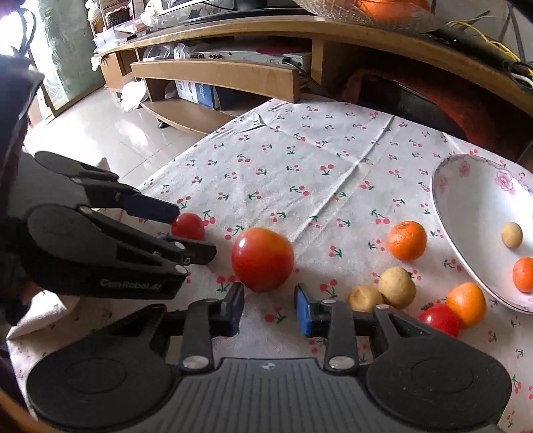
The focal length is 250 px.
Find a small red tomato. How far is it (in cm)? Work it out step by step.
Pixel: (262, 254)
Opposite edges: (233, 247), (290, 273)
Size in the image = sqrt((290 - 233)**2 + (273 - 247)**2) = 63 px
Actual size ~ 4.1 cm
Depth = focal length * actual size / size in the image = 250 * 4.1 / 63 = 16.3 cm
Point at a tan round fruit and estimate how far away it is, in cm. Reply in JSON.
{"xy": [396, 287], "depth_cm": 14.4}
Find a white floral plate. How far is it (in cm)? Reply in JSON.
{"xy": [476, 196], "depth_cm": 19.4}
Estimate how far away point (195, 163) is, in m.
0.270
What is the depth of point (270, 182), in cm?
24.1
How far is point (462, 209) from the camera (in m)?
0.189
